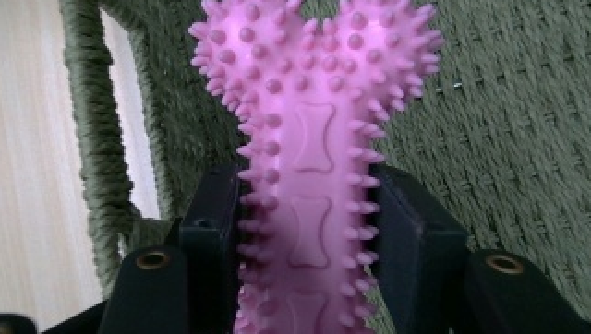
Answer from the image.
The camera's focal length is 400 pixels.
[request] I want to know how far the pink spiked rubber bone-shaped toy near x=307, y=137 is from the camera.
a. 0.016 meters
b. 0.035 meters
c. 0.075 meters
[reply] c
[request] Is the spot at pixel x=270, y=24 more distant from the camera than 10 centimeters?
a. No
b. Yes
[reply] a
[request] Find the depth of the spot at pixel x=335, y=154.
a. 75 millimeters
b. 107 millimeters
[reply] a
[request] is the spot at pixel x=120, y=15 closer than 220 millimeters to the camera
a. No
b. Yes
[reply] b
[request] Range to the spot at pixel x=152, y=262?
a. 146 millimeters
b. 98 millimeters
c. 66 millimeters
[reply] c
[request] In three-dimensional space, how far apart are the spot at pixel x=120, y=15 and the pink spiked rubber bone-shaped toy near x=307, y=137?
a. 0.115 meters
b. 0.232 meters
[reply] a
